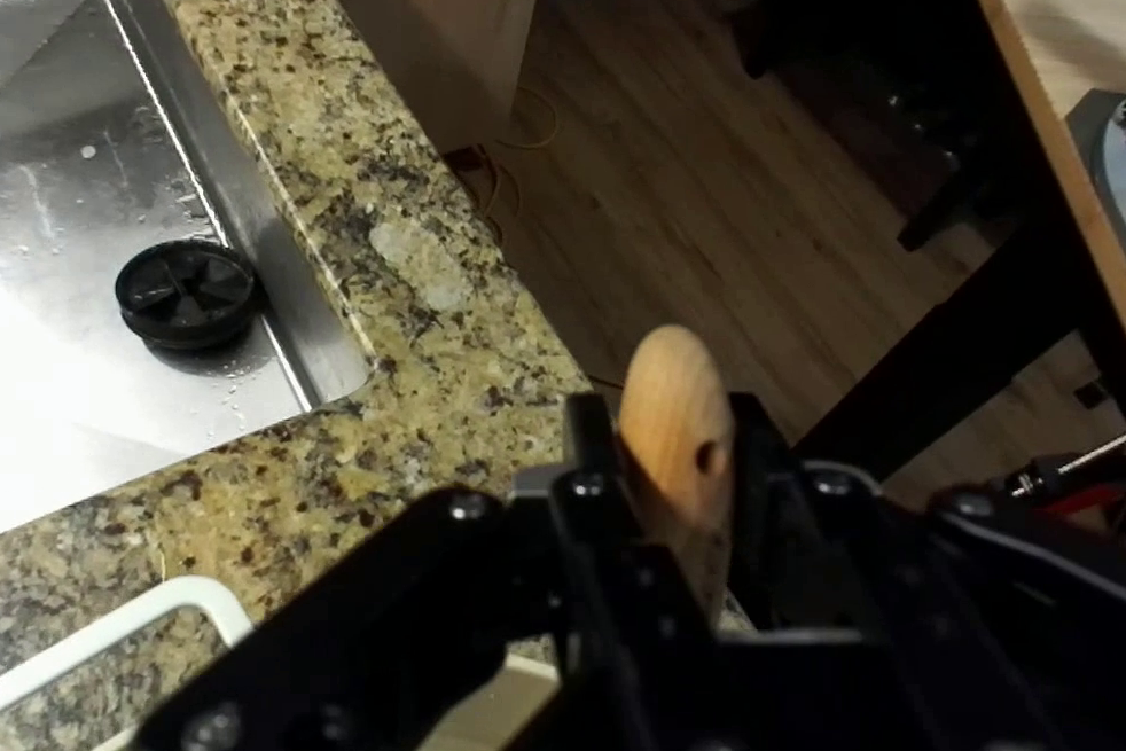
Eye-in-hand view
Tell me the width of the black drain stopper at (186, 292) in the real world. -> 8.5 cm.
